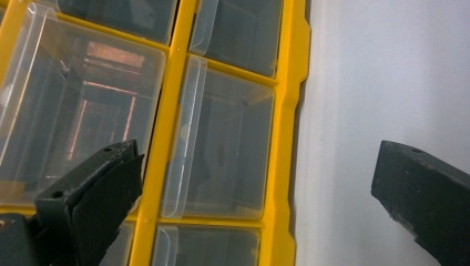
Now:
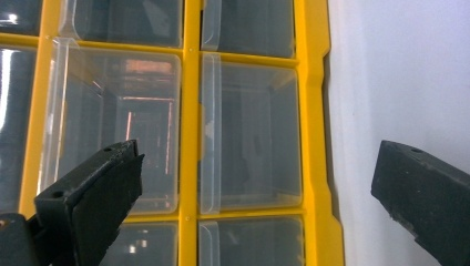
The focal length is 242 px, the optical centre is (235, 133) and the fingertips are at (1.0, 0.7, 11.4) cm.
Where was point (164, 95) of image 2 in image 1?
[131, 89]
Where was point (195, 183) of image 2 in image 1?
[161, 184]
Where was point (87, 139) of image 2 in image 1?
[44, 120]
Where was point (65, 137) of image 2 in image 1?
[20, 113]
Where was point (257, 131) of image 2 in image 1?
[224, 141]
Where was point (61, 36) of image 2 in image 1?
[38, 2]
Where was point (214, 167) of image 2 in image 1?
[183, 171]
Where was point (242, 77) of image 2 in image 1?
[216, 85]
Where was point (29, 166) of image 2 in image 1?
out of view
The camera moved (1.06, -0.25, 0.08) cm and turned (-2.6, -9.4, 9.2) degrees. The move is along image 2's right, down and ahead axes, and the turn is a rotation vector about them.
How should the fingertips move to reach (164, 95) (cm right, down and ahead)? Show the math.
In image 1: (131, 89)
Lens distortion: small
With the camera's turn undone = (131, 89) rotated by (2.6, 9.4, -9.2) degrees = (168, 94)
Disparity in x = 168 - 164 = 4 px, too small to triangulate
Estimated depth ~ 17.5 cm
Right of the camera = (x - centre x) * depth / focal length = (164 - 235) * 17.5 / 242 = -5.1 cm
Down from the camera = (y - centre y) * depth / focal length = (95 - 133) * 17.5 / 242 = -2.7 cm
Offset = (right, down, depth) - fingertips = (-5.1, -2.7, 17.5) - (1.0, 0.7, 11.4) = (-6.1, -3.4, 6.1) cm
Between the fingers? no
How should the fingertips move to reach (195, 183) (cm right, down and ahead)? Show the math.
In image 1: (161, 184)
Lens distortion: small
With the camera's turn undone = (161, 184) rotated by (2.6, 9.4, -9.2) degrees = (211, 179)
Disparity in x = 211 - 195 = 16 px
Pixels from centre = 211 - 235 = -24 px
Depth = (focal length * move right - pixels from centre * move ahead) / disparity = (242 * 1.06 - (-24) * 0.08) / 16 = (256.52 - (-1.92)) / 16 = 258.44 / 16 = 16.2 cm
Right of the camera = (x - centre x) * depth / focal length = (195 - 235) * 16.2 / 242 = -2.7 cm
Down from the camera = (y - centre y) * depth / focal length = (183 - 133) * 16.2 / 242 = 3.3 cm
Offset = (right, down, depth) - fingertips = (-2.7, 3.3, 16.2) - (1.0, 0.7, 11.4) = (-3.7, 2.6, 4.8) cm
Between the fingers? no
